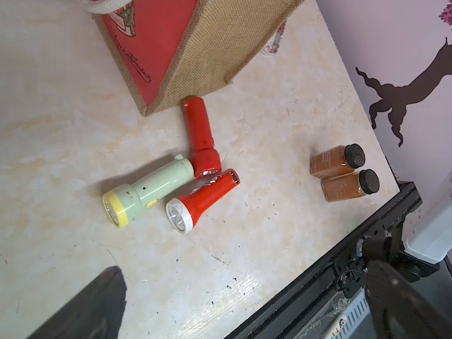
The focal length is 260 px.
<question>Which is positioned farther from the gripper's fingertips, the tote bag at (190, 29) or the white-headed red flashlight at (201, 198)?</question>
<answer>white-headed red flashlight</answer>
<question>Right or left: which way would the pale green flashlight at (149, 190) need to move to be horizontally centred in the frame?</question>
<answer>right</answer>
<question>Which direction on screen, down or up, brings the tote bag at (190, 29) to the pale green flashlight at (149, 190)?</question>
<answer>down</answer>
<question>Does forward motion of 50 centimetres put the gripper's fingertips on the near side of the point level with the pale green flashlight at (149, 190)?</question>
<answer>No</answer>
